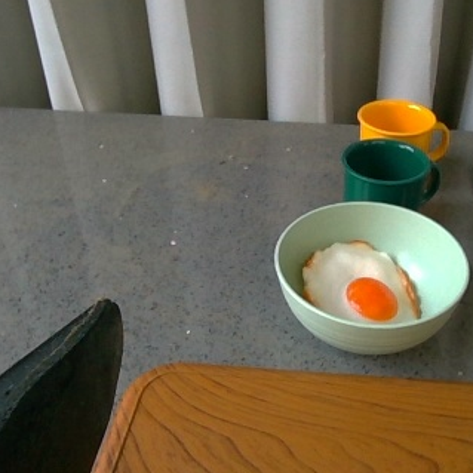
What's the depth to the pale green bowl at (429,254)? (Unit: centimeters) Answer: 43.6 cm
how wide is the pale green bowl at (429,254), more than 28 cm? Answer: nope
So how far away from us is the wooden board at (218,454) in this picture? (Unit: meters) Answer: 0.321 m
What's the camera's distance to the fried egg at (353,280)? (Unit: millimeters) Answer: 423 mm
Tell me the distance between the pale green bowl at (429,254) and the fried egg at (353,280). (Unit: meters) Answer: 0.061 m
